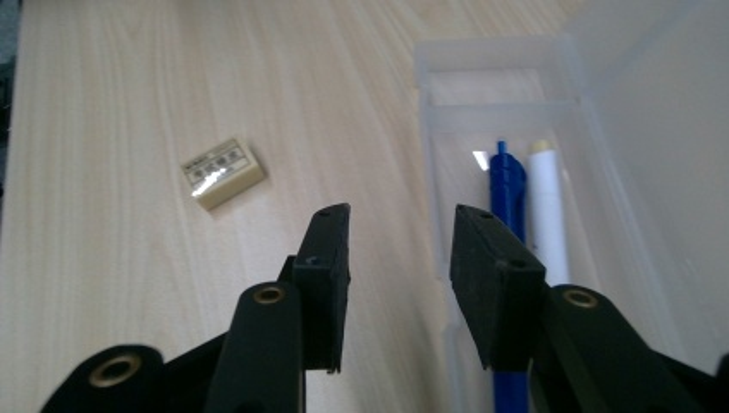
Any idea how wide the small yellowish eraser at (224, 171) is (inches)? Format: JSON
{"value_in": 1.2}
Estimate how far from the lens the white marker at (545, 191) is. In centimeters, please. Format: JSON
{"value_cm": 16.0}
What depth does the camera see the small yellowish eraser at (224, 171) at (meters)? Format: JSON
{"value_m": 0.170}
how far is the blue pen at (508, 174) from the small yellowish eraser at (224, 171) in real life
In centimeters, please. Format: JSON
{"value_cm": 12.7}
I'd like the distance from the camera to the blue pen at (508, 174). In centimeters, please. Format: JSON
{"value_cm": 16.5}
